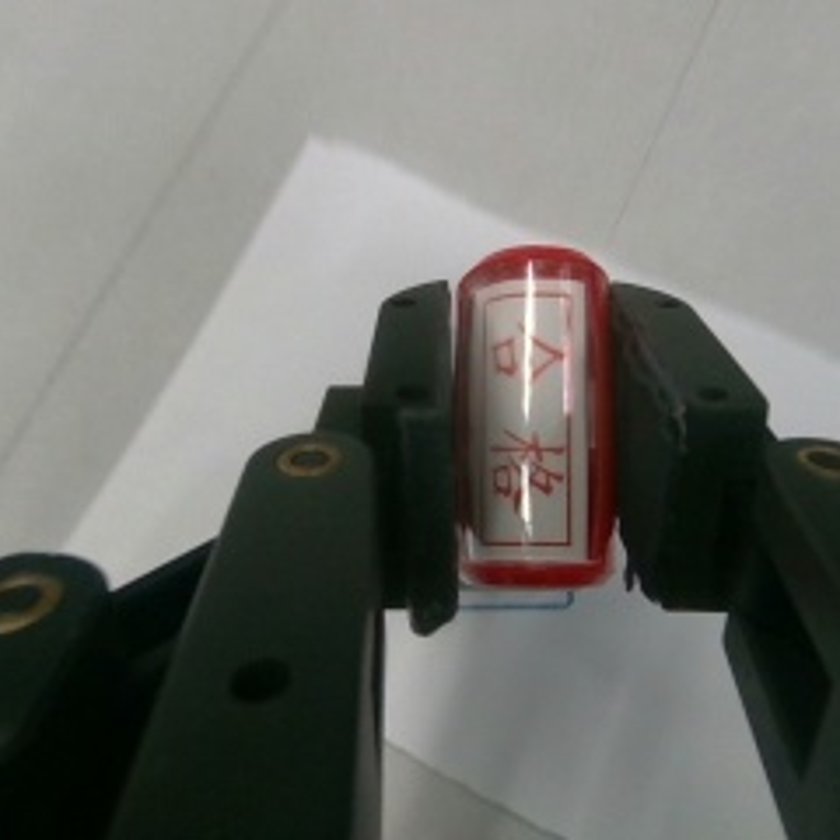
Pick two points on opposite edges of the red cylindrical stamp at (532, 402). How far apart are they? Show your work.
Real size ≈ 4.7 cm
Endpoints: (528, 246), (538, 585)
Size in the image = √((538 - 528)² + (585 - 246)²) = 339 px
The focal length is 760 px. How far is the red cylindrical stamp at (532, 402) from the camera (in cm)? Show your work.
Distance from the camera = focal length · real size / size in the image = 760 · 4.7 / 339 = 10.5 cm
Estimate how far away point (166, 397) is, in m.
0.151
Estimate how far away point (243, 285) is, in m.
0.157
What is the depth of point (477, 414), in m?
0.104
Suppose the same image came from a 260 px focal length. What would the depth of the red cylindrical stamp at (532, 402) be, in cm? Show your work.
Distance from the camera = focal length · real size / size in the image = 260 · 4.7 / 339 = 3.6 cm
